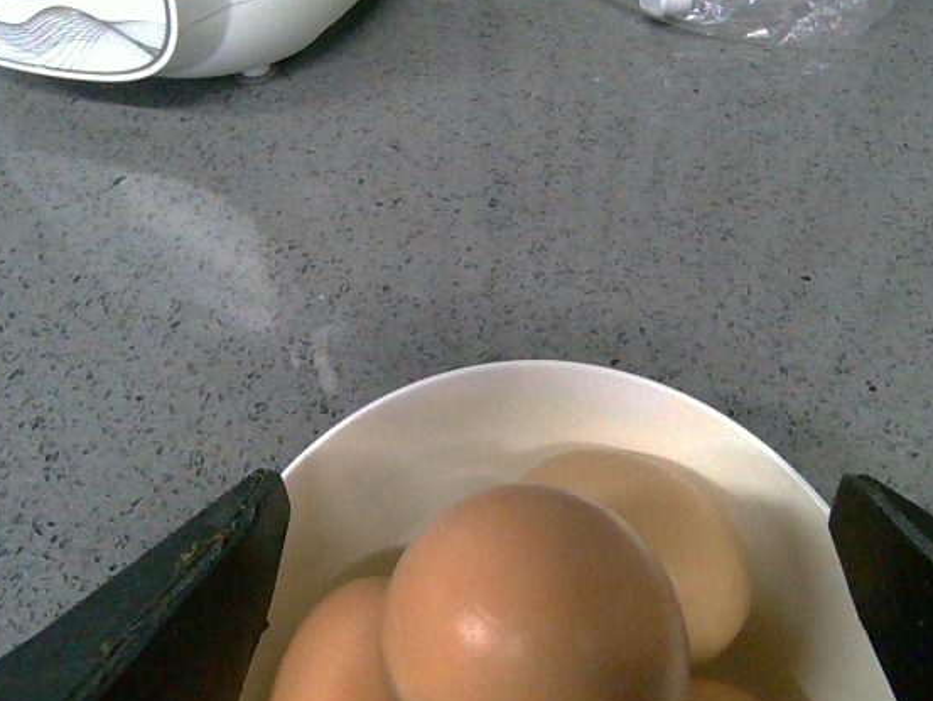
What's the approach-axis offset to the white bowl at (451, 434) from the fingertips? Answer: 3.8 cm
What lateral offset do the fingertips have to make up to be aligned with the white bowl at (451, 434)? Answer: left: 1.7 cm
